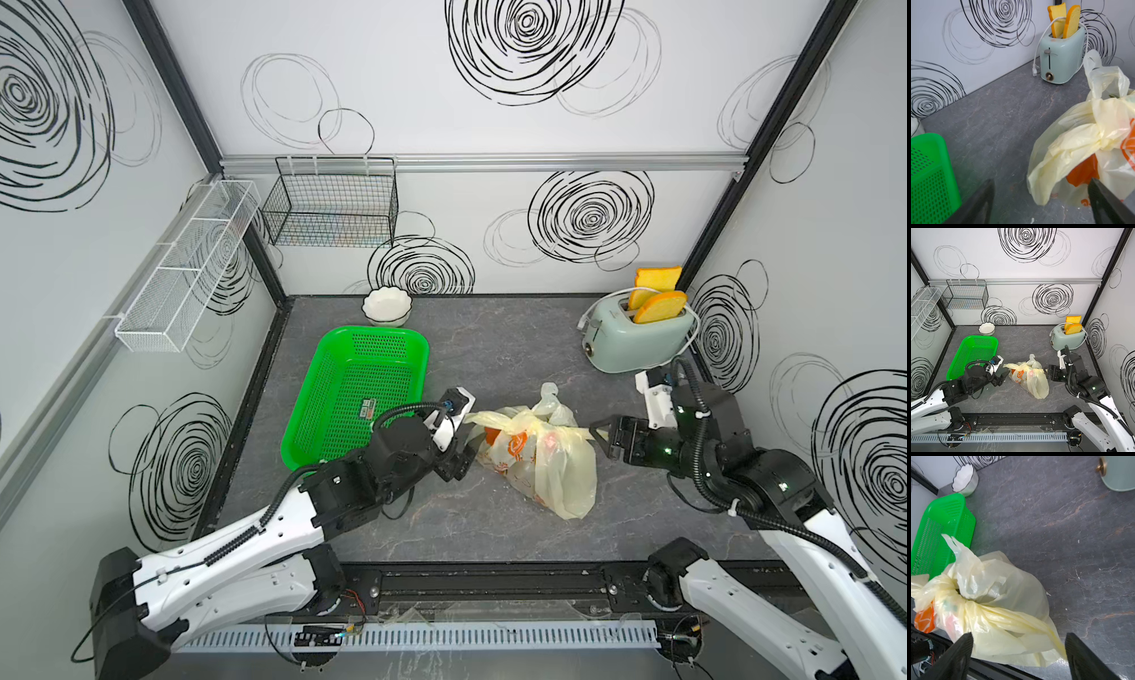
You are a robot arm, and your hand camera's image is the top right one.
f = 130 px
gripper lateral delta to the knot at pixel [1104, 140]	6 centimeters to the right
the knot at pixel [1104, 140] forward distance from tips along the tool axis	3 centimeters
